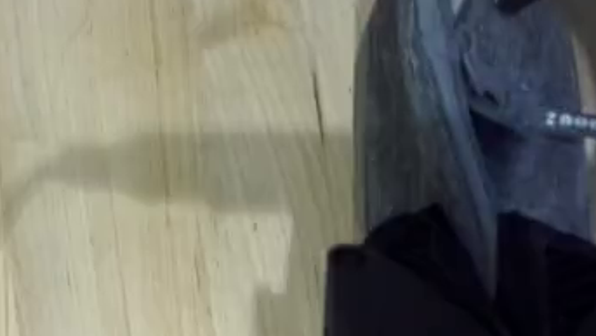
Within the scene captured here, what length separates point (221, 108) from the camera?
27.0 cm

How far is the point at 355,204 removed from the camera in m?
0.266

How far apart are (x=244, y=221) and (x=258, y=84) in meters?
0.059

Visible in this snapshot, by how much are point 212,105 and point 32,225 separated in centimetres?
9.1

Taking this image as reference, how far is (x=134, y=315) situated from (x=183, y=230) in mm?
40

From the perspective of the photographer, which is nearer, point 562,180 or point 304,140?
point 562,180

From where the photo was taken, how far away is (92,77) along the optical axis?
0.895 ft

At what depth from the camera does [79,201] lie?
26.9 centimetres

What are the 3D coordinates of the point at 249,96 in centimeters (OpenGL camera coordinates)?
(-2.1, 3.0, -27.0)

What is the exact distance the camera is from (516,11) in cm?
20.7

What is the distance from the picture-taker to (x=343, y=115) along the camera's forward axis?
0.269 meters

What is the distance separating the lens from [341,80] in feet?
0.885

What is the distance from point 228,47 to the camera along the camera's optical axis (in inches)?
10.72

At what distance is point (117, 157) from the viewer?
270 millimetres

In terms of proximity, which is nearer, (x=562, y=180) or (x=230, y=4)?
(x=562, y=180)

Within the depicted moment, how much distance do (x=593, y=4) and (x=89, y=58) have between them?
0.217 m

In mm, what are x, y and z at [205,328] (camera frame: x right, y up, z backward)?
(-38, -66, -263)

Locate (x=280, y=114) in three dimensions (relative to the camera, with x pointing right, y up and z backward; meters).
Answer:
(-0.007, 0.023, -0.269)

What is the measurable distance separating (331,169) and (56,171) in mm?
116

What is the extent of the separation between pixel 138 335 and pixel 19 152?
9.2 centimetres
